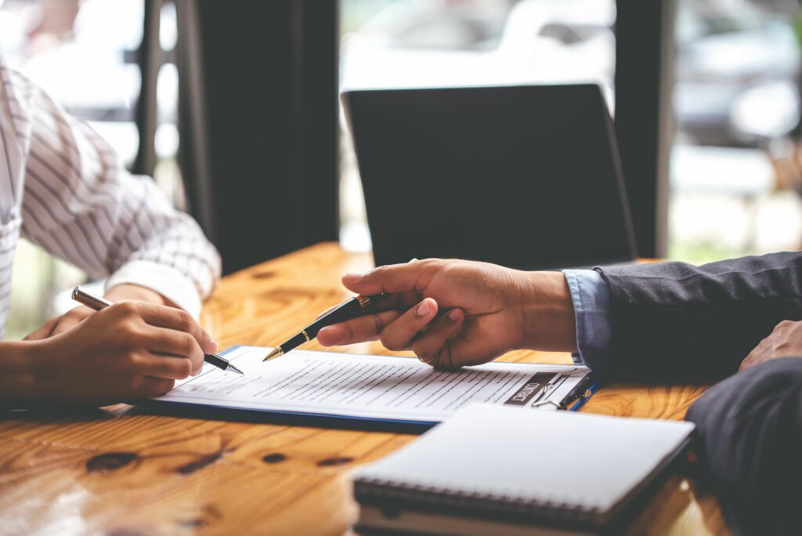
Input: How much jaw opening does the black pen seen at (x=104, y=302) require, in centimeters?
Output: 1.0 centimeters
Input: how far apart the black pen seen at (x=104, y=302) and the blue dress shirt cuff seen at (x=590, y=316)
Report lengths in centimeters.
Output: 36.8 centimeters
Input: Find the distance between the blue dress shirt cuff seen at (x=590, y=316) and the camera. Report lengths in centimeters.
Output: 87.9 centimeters
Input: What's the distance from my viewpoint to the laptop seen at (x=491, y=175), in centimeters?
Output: 117.8 centimeters
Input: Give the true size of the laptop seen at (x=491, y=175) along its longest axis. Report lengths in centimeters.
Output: 28.1 centimeters
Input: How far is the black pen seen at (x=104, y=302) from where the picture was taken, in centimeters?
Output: 85.4 centimeters
